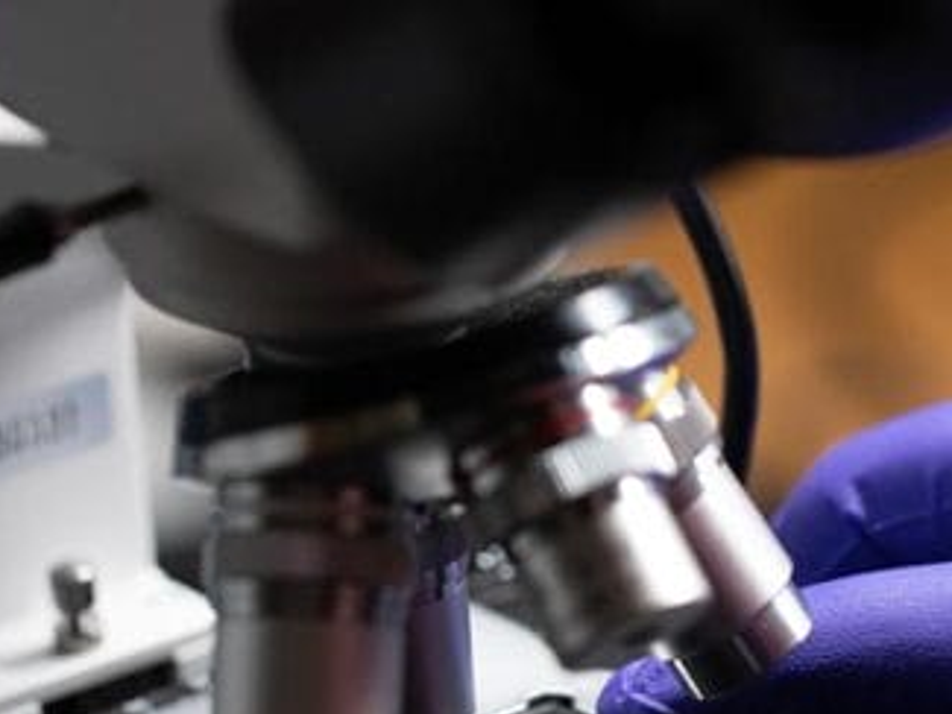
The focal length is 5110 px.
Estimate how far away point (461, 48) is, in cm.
49.7
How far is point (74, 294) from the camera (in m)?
0.638
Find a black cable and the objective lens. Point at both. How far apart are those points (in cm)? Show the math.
Black cable: at (727, 323), depth ≈ 62.8 cm
Objective lens: at (306, 674), depth ≈ 53.5 cm
Difference across the image ≈ 6.4 cm
Depth difference = 62.8 − 53.5 = 9.3 cm
Total distance = √(difference across the image² + depth difference²) = √(6.4² + 9.3²) = 11.3 cm
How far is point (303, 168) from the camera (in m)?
0.516
